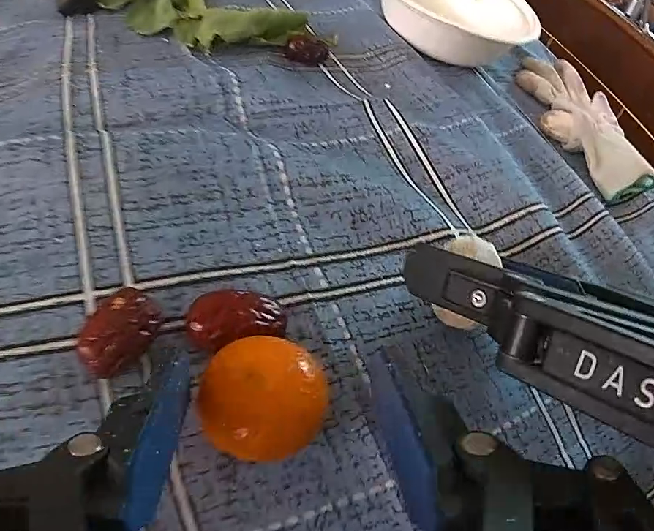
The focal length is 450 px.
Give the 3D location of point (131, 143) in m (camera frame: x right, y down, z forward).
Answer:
(-0.080, -0.050, 0.167)

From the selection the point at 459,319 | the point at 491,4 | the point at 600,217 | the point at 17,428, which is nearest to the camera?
the point at 17,428

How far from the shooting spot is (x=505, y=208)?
8.83 inches

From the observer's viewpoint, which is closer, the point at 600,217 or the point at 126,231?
the point at 126,231

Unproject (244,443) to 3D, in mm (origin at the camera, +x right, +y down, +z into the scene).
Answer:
(-21, 47, 110)

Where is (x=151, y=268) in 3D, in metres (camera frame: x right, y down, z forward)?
(-0.062, 0.002, 0.152)

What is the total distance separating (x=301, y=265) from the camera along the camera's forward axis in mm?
172

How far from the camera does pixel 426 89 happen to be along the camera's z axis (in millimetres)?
271

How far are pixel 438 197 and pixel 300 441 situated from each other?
0.15 m

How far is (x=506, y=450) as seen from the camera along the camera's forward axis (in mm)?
78

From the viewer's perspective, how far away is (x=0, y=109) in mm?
169

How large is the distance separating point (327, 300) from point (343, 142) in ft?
0.31

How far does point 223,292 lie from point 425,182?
129 mm

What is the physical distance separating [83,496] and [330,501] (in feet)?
0.27

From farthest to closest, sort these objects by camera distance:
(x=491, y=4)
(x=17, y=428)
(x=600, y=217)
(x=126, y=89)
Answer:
(x=491, y=4), (x=600, y=217), (x=126, y=89), (x=17, y=428)

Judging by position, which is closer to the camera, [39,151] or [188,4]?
[39,151]

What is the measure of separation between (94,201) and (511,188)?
0.21m

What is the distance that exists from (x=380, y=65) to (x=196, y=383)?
240 mm

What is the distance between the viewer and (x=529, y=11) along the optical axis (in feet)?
1.05

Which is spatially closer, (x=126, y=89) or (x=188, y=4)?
(x=126, y=89)

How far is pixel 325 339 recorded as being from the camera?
15.8cm

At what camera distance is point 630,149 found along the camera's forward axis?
0.29 metres

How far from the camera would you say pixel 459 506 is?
6.7 centimetres
